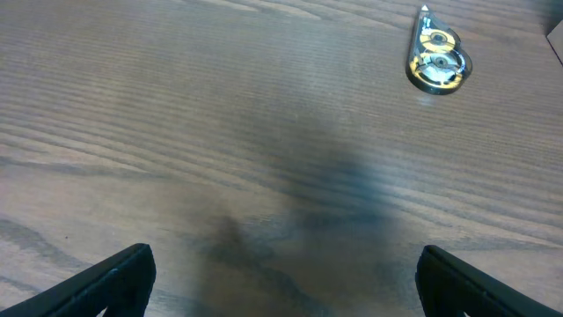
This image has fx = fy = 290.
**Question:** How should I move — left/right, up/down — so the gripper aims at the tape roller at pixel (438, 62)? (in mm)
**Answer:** 123 millimeters to the right / 42 millimeters up.

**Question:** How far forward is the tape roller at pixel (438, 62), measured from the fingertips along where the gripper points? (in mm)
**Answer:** 165 millimeters.

